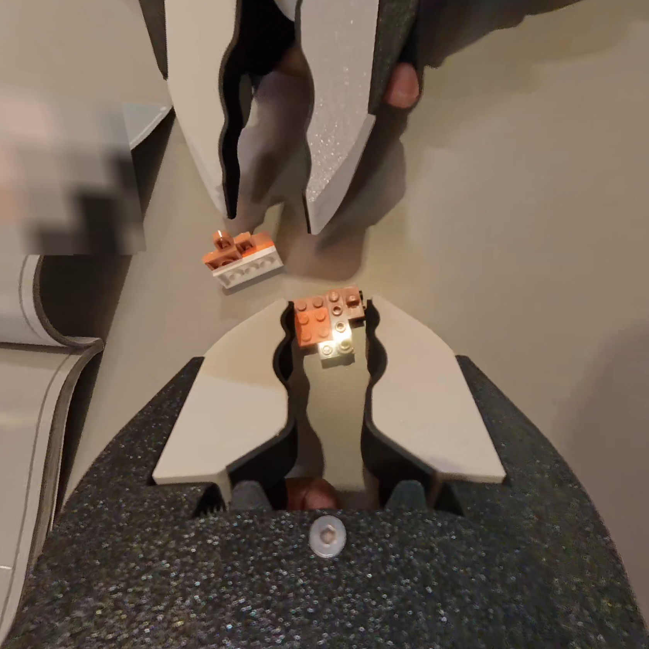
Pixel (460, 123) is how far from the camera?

The camera is 17.7 cm from pixel (460, 123).

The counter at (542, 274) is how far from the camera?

The camera is 14.9 cm from the counter at (542, 274).

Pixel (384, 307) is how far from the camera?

The camera is 11.7 cm from pixel (384, 307).

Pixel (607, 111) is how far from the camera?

The camera is 17.0 cm from pixel (607, 111).

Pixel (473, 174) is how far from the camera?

The camera is 16.8 cm from pixel (473, 174).

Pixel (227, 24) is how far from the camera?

The camera is 11.0 cm from pixel (227, 24).

